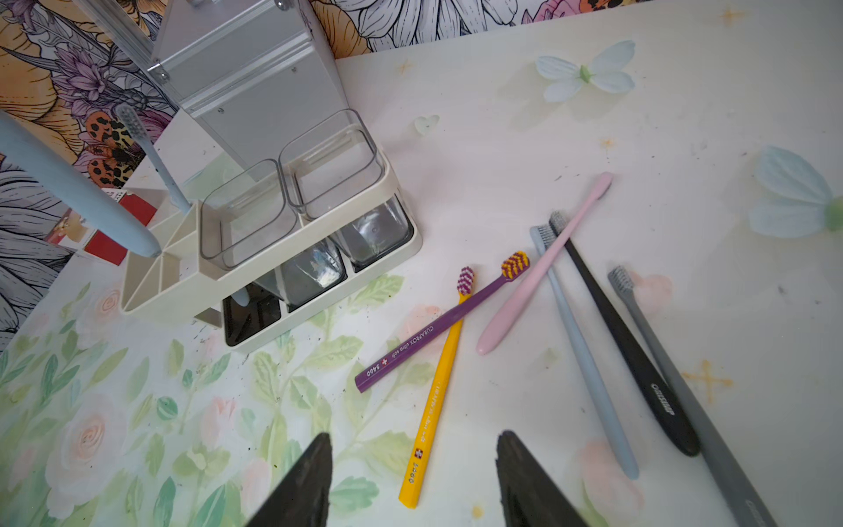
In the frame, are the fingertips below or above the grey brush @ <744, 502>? above
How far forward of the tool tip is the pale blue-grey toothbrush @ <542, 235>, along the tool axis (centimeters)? about 19.3 centimeters
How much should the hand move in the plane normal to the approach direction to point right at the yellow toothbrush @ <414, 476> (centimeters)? left: 0.1 centimeters, then down: 13.0 centimeters
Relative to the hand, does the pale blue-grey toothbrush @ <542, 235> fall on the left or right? right
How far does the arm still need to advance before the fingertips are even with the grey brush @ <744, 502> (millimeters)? about 35 millimeters
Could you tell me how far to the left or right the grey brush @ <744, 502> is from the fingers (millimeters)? right: 188 millimeters
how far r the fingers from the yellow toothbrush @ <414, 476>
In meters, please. about 0.147 meters
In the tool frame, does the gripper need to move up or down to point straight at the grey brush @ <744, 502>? down
